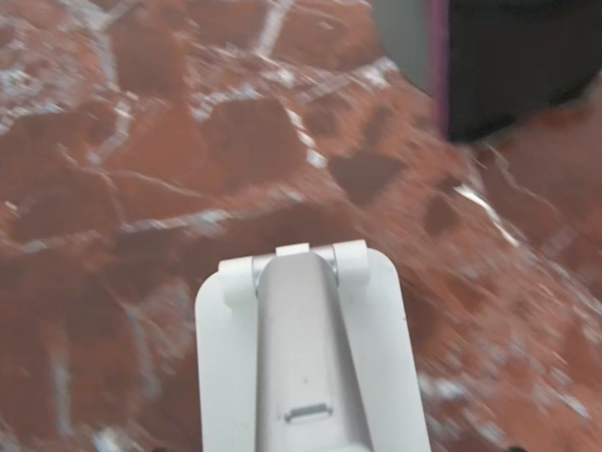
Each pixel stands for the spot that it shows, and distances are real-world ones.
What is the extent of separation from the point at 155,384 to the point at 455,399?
0.344ft

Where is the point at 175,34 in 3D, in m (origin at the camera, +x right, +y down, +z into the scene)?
(-0.057, -0.083, 0.219)

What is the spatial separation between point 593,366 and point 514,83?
3.76 inches

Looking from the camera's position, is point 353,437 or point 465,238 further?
point 465,238

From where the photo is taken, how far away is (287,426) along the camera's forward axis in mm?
86

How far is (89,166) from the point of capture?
20.3 cm

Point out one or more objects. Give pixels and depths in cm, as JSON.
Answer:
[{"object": "folding white phone stand", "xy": [305, 360], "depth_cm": 9.8}]

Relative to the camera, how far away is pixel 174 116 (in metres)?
0.20

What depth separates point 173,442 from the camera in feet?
0.54

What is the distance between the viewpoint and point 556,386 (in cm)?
14.9

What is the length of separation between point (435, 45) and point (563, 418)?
0.12m

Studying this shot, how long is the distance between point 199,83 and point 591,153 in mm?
165

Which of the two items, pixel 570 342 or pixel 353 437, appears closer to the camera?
pixel 353 437

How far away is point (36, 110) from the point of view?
0.22 m

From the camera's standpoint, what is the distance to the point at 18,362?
0.18 meters

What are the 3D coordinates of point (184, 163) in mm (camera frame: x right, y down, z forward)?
(-47, -24, 197)

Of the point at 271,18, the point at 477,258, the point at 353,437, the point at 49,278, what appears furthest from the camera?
the point at 271,18

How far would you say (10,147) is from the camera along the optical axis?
0.21m
